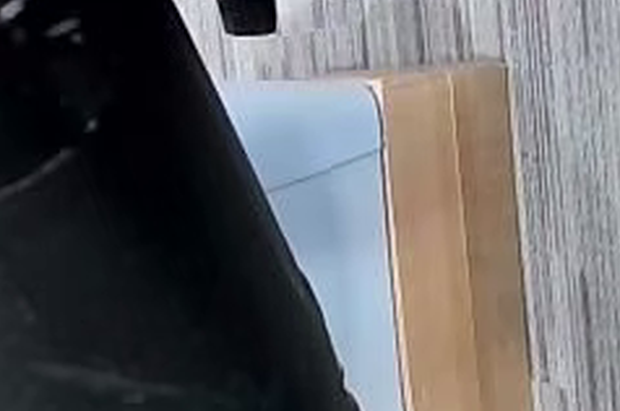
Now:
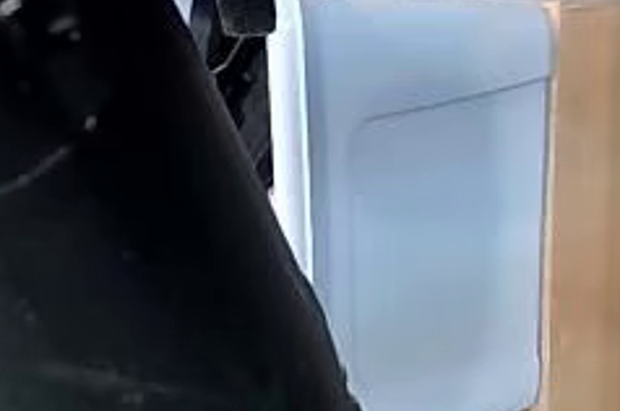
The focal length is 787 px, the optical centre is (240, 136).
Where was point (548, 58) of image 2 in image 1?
[378, 132]
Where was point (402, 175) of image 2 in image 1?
hidden
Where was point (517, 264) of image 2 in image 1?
[375, 327]
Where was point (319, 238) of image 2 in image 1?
hidden
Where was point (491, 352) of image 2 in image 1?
out of view
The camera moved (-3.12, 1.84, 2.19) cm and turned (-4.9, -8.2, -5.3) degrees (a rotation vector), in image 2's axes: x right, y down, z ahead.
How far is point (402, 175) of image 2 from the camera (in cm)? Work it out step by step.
In image 1: hidden, so can't triangulate
Depth by eye ~ 63.7 cm
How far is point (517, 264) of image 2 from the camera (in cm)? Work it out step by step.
In image 1: (375, 327)
Lens distortion: small
Without the rotation = (375, 327) rotated by (4.9, 8.2, 5.3) degrees = (475, 279)
Disparity in x = 475 - 517 = -42 px
Pixels from centre = 475 - 240 = 235 px
Depth = (focal length * move right - pixels from centre * move ahead) / disparity = (787 * (-3.12) - 235 * 2.19) / (-42) = (-2455.44 - 514.65) / (-42) = -2970.09 / (-42) = 70.7 cm
